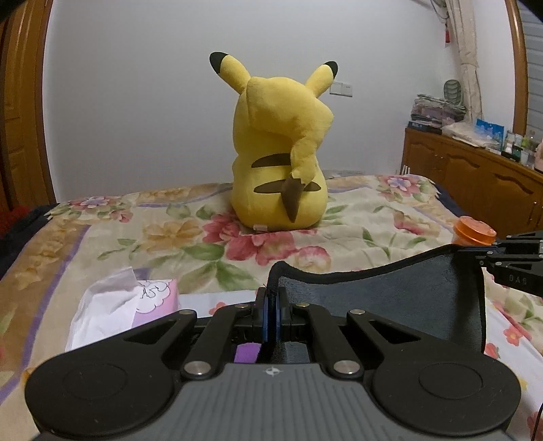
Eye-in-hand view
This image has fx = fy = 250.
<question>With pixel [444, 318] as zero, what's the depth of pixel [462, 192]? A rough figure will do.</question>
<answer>41 inches</answer>
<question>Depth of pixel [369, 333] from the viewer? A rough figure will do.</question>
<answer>3 inches</answer>
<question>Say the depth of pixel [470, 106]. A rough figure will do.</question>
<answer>47 inches</answer>
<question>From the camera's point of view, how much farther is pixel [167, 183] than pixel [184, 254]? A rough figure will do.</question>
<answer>38 inches</answer>
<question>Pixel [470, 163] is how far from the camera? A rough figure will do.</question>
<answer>44 inches</answer>
